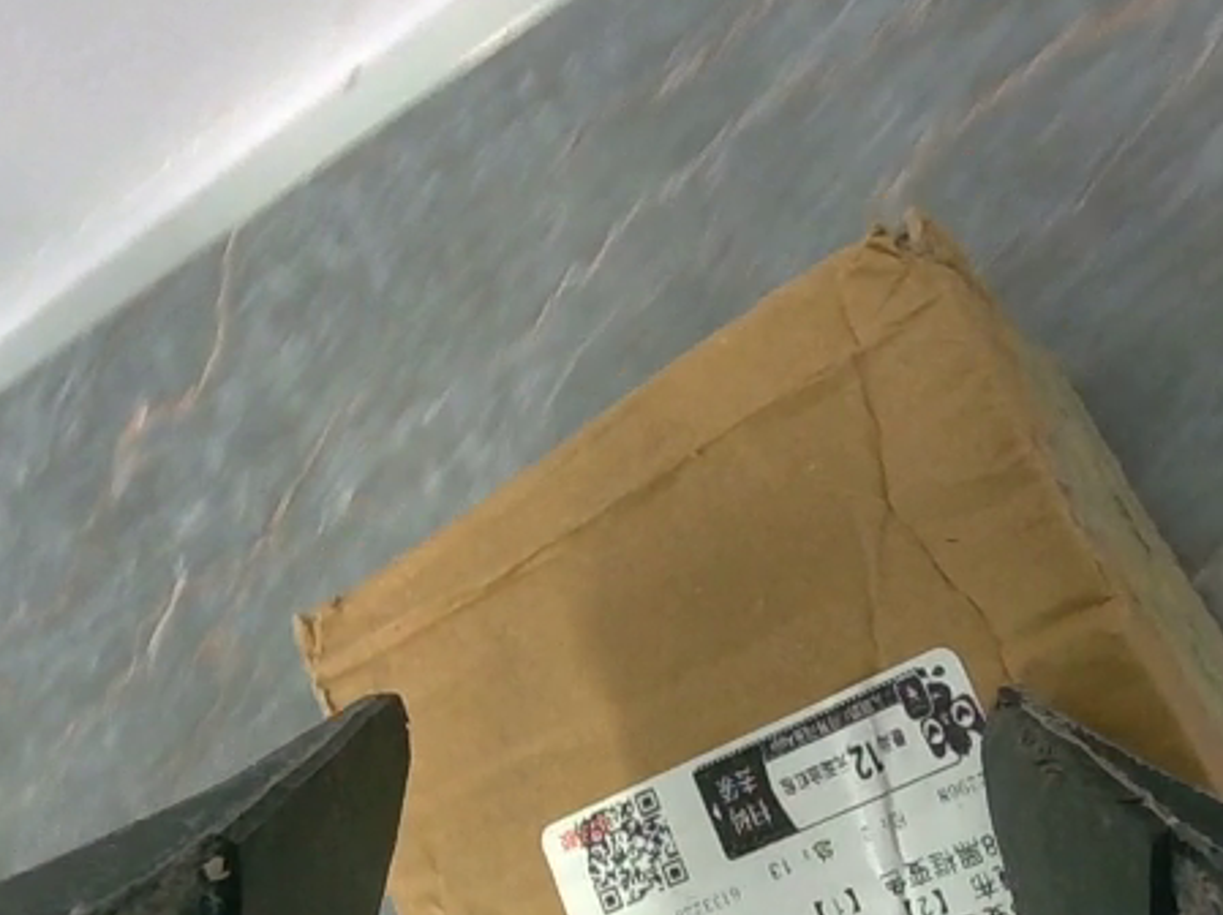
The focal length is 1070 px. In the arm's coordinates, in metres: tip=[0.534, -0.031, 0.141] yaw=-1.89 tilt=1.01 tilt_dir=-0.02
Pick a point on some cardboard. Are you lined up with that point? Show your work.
Cardboard: at (862, 483)
Where the gripper would land, going straight down: (733, 717)
Gap right in the image: about 0.020 m
Gap up in the image: about 0.034 m
Image right, in the arm's axes = (cos(yaw), sin(yaw)) = (cos(-1.89), sin(-1.89)) = (-0.314, -0.949)
Image up, in the arm's axes = (-sin(yaw), cos(yaw)) = (0.949, -0.314)
Move = gap right * image right + gap up * image up = 0.020 * (-0.314, -0.949) + 0.034 * (0.949, -0.314) = (0.026, -0.030) m
New position = tip + move = (0.534, -0.031) + (0.026, -0.030) = (0.560, -0.061) m
Length of the move = sqrt(0.026^2 + (-0.030)^2) = 0.040 m
Lined up (within 0.02 m)? 0.040 >= 0.02, so no
